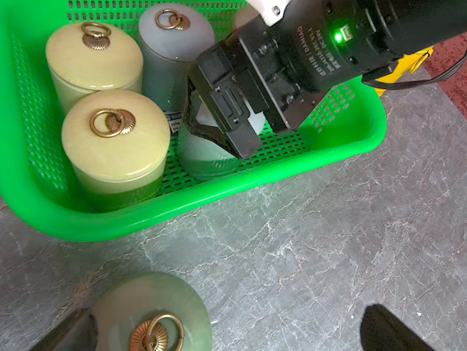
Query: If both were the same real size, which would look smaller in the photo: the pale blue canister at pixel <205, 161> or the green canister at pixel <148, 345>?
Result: The pale blue canister.
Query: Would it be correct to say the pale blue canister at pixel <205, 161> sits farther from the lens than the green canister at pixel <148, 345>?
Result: Yes.
